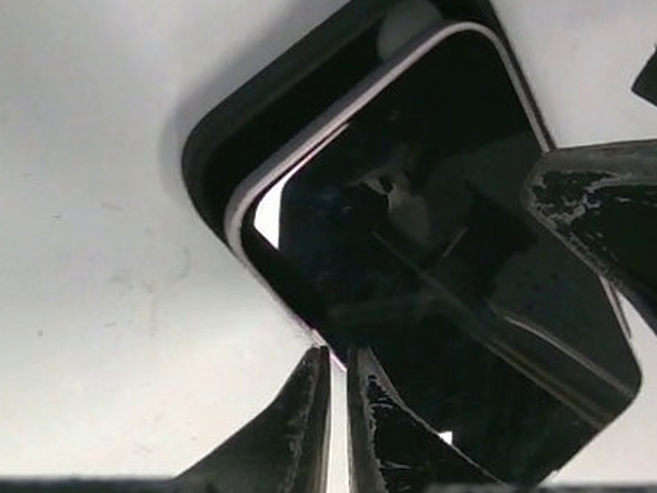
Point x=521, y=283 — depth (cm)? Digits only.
18.0
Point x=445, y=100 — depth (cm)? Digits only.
14.9
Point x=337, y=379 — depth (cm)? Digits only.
18.3
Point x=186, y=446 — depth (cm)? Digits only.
18.3
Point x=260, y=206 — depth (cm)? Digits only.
14.1
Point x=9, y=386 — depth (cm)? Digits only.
15.6
